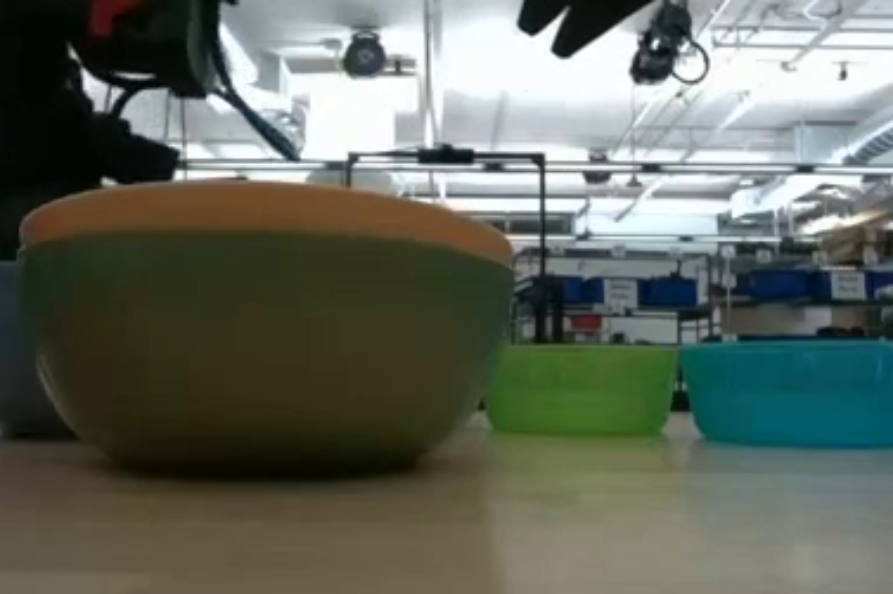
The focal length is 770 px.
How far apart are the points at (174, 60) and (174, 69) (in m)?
0.008
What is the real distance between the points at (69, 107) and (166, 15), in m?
0.081
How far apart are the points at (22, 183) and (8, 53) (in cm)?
6.4
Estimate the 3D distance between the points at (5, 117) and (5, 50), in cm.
3.2
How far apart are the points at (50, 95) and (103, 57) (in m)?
0.036
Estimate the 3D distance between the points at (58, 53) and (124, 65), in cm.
3.7
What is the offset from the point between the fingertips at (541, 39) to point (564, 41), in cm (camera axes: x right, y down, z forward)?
1.4, -0.2, 1.1
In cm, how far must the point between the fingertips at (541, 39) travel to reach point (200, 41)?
17.7
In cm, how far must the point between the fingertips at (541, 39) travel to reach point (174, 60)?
19.0
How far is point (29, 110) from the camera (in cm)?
39.1
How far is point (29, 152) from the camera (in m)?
0.395
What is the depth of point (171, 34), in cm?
37.8
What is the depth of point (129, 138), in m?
0.435
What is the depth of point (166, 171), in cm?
45.6
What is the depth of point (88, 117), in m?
0.416
